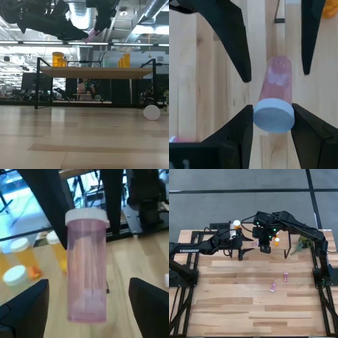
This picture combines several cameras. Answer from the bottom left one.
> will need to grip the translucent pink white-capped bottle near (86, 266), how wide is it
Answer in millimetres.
Roughly 21 millimetres
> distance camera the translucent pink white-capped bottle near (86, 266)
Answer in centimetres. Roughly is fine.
Roughly 10 centimetres
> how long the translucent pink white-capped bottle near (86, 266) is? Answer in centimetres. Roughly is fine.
Roughly 6 centimetres
